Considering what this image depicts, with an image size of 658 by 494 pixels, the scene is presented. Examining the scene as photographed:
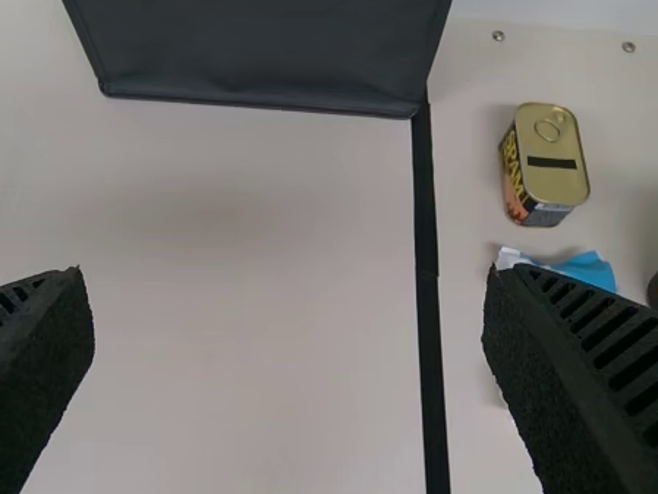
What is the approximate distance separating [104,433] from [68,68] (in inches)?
13.28

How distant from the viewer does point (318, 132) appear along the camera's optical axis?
52.4 centimetres

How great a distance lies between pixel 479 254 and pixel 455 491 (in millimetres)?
189

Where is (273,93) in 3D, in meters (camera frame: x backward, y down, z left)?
(-0.520, -0.139, 0.050)

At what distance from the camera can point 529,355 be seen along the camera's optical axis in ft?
0.302

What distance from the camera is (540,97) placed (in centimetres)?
56.1

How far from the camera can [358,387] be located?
17.00 inches

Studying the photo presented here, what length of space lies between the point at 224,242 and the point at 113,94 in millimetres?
180

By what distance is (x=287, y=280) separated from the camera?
463 mm

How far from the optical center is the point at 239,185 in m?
0.496

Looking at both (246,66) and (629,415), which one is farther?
(246,66)

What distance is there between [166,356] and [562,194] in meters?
0.335

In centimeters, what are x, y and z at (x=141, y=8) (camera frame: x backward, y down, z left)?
(-43.7, -18.3, 14.3)

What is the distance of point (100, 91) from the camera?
52.5 cm

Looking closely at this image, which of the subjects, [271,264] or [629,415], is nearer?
[629,415]

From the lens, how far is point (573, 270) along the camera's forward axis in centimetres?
47.1

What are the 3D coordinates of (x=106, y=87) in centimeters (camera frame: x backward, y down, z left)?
(-51.4, -14.4, 20.0)

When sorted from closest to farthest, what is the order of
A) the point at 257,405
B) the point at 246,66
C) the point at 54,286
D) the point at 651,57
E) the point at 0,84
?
the point at 54,286 < the point at 257,405 < the point at 246,66 < the point at 0,84 < the point at 651,57

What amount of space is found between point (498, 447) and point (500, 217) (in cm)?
19.2

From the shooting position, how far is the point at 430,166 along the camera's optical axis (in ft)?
1.698

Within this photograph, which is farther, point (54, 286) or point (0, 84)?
point (0, 84)

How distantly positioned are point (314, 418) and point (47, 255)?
248 millimetres

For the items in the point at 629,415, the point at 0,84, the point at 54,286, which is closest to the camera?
the point at 629,415
